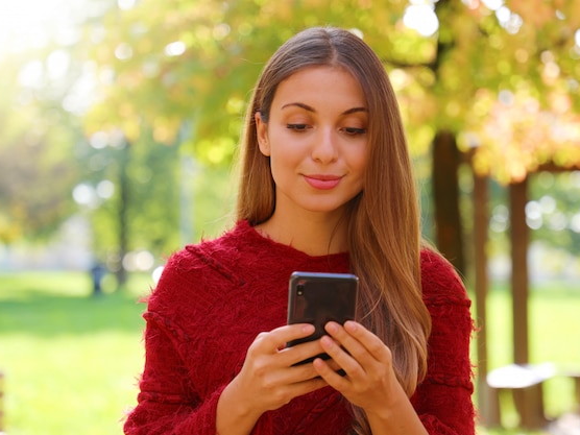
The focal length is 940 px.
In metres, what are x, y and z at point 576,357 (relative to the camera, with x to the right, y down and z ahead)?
(6.21, 3.03, 20.31)

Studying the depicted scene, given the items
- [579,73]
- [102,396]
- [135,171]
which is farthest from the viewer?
[135,171]

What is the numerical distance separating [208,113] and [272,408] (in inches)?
183

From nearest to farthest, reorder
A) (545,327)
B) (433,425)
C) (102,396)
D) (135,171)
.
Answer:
1. (433,425)
2. (102,396)
3. (545,327)
4. (135,171)

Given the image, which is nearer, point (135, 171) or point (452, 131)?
point (452, 131)

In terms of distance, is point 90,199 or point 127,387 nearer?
point 127,387

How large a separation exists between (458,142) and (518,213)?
2095mm

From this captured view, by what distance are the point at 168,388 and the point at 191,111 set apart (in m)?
4.54

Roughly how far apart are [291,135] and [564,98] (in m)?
5.79

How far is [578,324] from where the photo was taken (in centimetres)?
2779

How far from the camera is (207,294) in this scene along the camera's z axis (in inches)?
87.2

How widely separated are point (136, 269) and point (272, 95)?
58.6m

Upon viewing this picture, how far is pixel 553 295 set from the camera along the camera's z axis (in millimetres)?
43375

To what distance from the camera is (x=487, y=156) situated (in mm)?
8666

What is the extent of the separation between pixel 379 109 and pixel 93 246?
47.5m

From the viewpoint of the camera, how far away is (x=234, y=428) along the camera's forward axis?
1.95 metres

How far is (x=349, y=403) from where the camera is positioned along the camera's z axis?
2.07 metres

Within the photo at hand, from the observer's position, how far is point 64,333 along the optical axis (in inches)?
804

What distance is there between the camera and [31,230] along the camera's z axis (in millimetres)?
40713

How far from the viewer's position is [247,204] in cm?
237

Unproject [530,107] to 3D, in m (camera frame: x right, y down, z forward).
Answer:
(2.10, -0.96, 8.17)

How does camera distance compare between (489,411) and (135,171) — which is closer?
(489,411)

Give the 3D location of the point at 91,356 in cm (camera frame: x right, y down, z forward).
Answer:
(-337, 235, 1593)
